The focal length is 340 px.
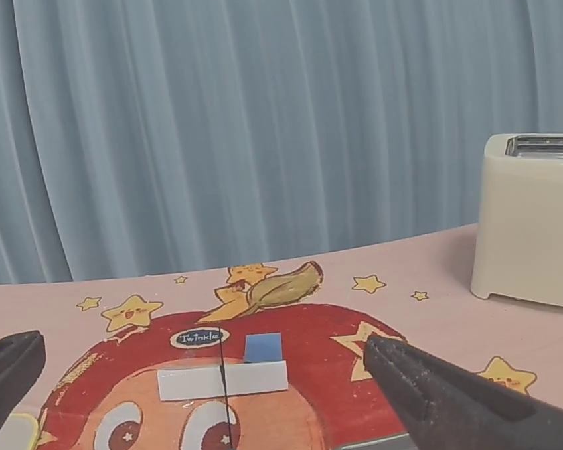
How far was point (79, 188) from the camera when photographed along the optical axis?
3.030 feet

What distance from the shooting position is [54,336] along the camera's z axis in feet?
1.241

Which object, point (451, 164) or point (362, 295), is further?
point (451, 164)

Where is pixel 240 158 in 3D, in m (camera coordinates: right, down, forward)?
(-0.115, -0.186, 0.963)

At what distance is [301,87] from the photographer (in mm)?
903

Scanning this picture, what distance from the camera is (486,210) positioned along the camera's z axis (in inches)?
13.62

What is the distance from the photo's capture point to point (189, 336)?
383 mm

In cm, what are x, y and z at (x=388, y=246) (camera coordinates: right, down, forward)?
(16.1, 3.4, 53.0)

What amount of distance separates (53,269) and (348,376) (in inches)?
41.57

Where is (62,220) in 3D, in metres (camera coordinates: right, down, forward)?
(-0.655, 0.002, 0.908)

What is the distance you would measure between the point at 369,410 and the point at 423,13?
3.316 feet

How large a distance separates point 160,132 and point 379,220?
706 millimetres

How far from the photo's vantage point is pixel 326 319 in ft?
1.289

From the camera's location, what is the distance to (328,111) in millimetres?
941

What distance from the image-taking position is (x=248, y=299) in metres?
0.446

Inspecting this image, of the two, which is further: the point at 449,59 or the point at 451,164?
the point at 451,164

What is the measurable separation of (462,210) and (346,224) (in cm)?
41.0

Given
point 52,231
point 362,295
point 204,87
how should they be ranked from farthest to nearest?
1. point 52,231
2. point 204,87
3. point 362,295

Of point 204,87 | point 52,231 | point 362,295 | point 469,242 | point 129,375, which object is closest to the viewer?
point 129,375

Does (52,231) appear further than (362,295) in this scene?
Yes

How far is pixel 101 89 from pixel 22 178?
1.267 ft

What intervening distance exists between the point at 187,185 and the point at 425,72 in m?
0.774

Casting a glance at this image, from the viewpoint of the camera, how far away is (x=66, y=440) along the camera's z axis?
0.243m
